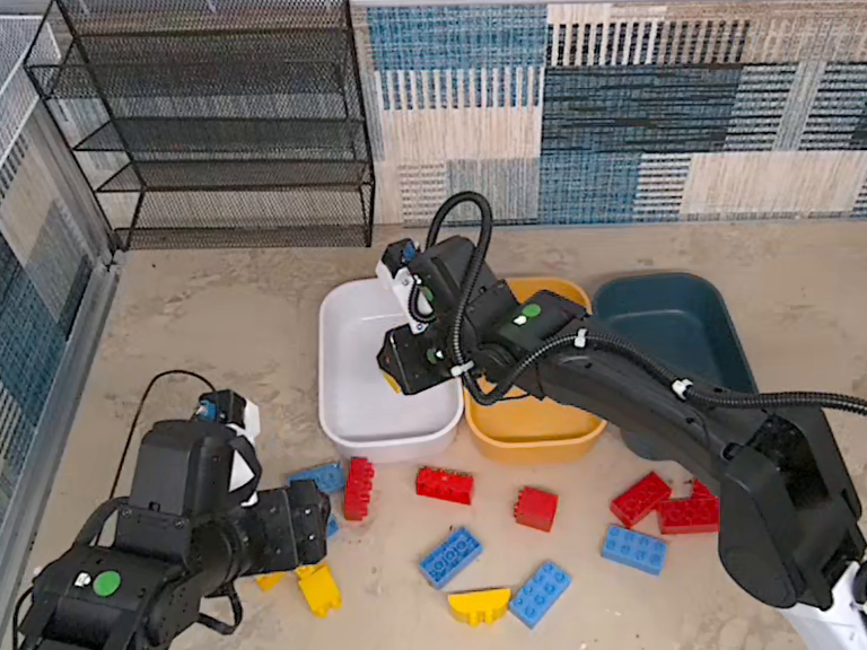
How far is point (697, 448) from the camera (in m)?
0.595
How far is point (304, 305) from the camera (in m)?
1.156
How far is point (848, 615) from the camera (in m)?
0.606
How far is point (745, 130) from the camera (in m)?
1.156
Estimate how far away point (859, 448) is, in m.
1.012
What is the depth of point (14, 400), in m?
1.036
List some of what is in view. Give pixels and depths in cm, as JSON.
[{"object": "black wire mesh shelf", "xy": [195, 119], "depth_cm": 112.2}, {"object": "blue lego", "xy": [629, 547], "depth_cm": 91.3}, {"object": "blue lego centre upturned", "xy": [454, 554], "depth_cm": 90.8}, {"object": "blue lego", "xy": [545, 587], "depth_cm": 88.7}, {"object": "red lego long", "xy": [430, 482], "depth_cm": 95.2}, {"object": "red lego left upright", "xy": [361, 472], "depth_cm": 96.8}]
